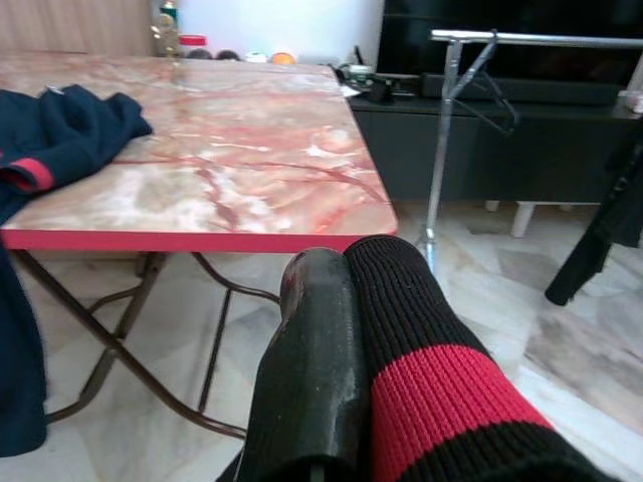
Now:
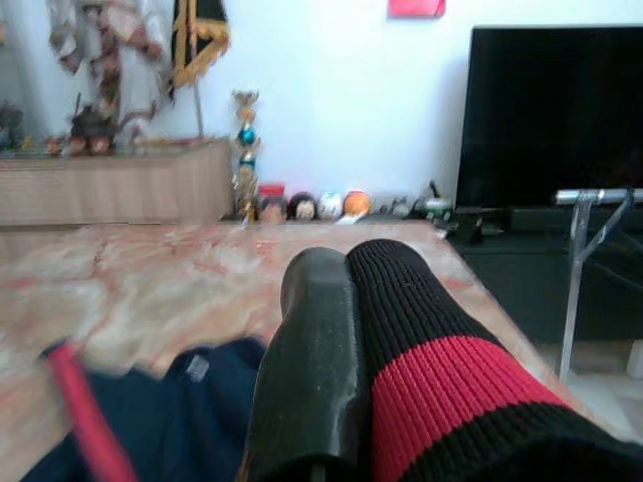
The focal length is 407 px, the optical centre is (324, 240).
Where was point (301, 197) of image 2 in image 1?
[226, 54]
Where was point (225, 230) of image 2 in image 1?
[129, 58]
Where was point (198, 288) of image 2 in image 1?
[85, 83]
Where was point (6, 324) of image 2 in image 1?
out of view
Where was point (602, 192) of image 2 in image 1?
[473, 33]
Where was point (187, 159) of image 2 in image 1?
out of view
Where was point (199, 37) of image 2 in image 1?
out of view
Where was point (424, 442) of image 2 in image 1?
on the gripper
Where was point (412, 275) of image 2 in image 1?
on the gripper
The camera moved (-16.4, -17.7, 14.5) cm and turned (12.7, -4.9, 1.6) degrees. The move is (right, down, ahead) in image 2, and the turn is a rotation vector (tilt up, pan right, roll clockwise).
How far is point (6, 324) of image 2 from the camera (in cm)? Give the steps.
Same point in image 1: out of view, so can't triangulate
Depth by eye ≈ 55.1 cm
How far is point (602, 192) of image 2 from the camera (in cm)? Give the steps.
Same point in image 1: (473, 33)
Lens distortion: small
Corrected for the turn = (473, 33) rotated by (-12.7, 4.9, -1.6) degrees = (495, 128)
Shift in x = 495 - 602 = -107 px
Pixels from centre = 495 - 324 = 171 px
Depth = (focal length · move right - pixels from centre · move ahead) / shift = (407 · (-16.4) - 171 · 14.5) / (-107) = (-6674.8 - 2479.5) / (-107) = -9154.3 / (-107) = 85.6 cm
